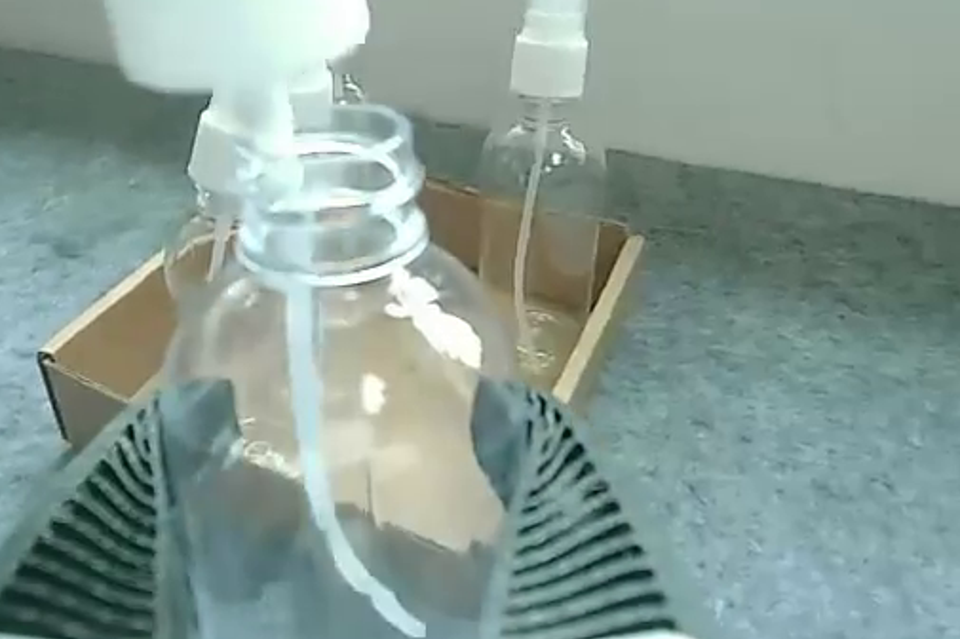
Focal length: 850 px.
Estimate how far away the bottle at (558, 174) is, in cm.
27.9
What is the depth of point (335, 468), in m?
0.098
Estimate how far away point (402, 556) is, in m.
0.101
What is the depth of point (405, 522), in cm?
10.0
